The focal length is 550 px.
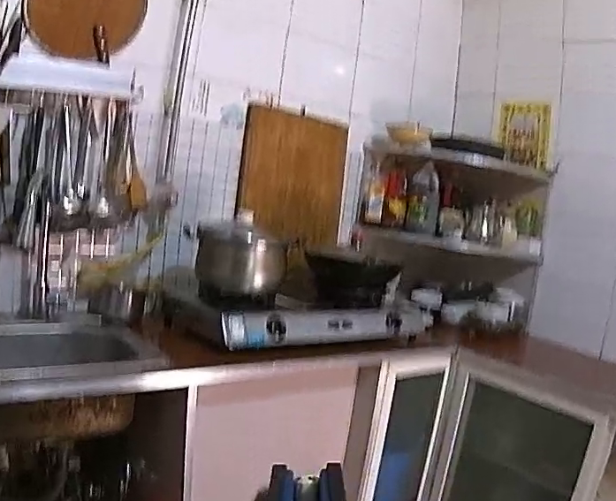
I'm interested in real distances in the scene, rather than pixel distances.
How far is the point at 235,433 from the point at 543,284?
55.02 inches

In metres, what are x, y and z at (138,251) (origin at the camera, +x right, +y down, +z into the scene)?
(-0.490, -0.007, 1.538)

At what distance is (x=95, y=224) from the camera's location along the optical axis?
141.7 cm

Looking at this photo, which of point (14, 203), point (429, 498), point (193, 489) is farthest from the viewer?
point (429, 498)

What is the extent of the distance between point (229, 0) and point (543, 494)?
1.811m

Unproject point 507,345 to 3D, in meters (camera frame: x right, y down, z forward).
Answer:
(0.696, 0.311, 1.794)

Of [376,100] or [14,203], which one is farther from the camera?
[376,100]

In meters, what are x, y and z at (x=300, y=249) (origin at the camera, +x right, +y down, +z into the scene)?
(-0.024, -0.003, 1.688)

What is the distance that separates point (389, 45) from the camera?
6.979ft

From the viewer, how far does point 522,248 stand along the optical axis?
1.975 metres

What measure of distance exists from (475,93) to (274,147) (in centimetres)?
106.9

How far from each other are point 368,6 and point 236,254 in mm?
1266

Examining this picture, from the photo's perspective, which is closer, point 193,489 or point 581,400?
point 193,489

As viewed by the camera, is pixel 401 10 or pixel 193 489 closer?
pixel 193 489

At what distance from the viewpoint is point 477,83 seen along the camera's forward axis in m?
2.321

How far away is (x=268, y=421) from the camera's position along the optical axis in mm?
1293

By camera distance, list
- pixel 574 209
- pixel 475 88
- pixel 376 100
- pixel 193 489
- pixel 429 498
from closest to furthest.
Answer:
pixel 193 489 < pixel 429 498 < pixel 574 209 < pixel 376 100 < pixel 475 88

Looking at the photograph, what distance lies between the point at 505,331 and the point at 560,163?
27.92 inches

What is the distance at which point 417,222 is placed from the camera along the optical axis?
2048 millimetres

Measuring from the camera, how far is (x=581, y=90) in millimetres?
1930

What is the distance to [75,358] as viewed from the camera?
3.536 feet

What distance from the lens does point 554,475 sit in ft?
4.417

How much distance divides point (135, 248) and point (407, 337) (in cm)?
85.5
